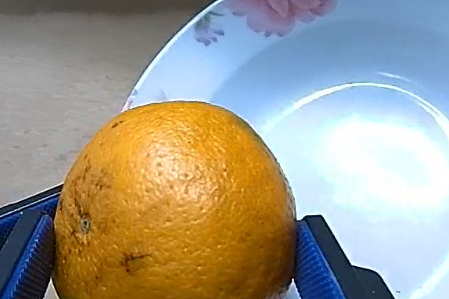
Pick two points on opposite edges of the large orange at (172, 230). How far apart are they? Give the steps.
Actual span: about 5.8 cm
Edge pixels: (55, 229), (294, 233)
Span in the image = sqrt((294 - 55)^2 + (233 - 229)^2) = 239 px
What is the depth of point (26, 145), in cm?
26.1
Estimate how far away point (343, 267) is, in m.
0.09
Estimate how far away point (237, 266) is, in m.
0.10
